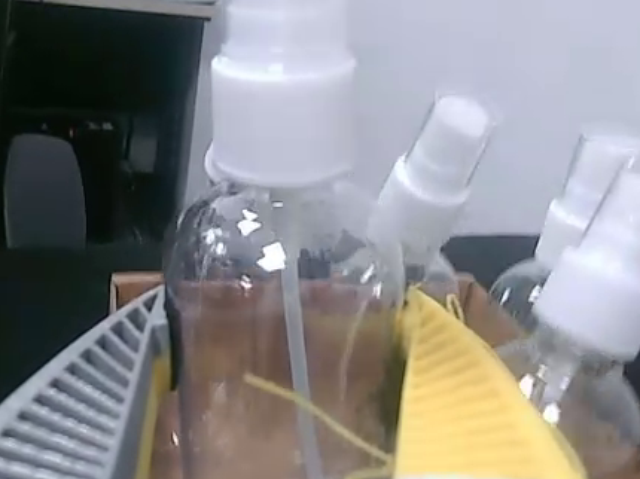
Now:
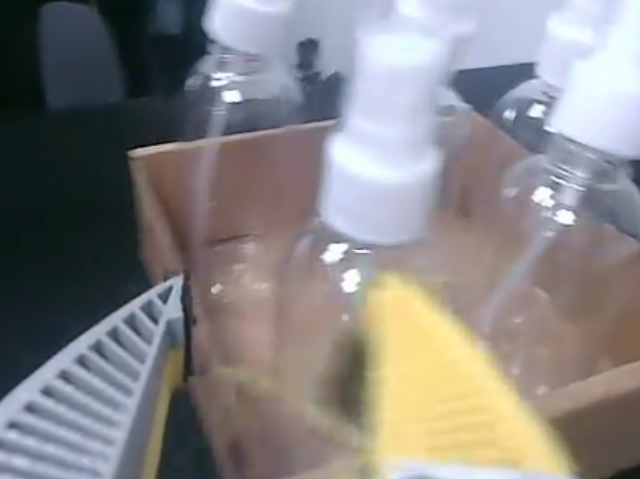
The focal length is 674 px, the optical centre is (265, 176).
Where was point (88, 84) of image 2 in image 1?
[53, 218]
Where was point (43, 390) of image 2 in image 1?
on the gripper
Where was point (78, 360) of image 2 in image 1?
on the gripper
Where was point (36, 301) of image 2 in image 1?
out of view
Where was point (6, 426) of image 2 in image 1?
on the gripper
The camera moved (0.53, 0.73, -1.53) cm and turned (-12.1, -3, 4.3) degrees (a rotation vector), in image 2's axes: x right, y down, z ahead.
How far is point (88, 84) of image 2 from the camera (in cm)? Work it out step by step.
Match in image 1: (53, 218)
Lens distortion: small
Without the rotation = (53, 218) rotated by (12.1, 3, -4.3) degrees = (88, 90)
Shift in y = 90 - 84 = 6 px, too small to triangulate
Depth ~ 64.3 cm
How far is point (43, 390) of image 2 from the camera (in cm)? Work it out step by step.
Match in image 1: it moves with the camera, so can't triangulate
Depth ~ 9.5 cm
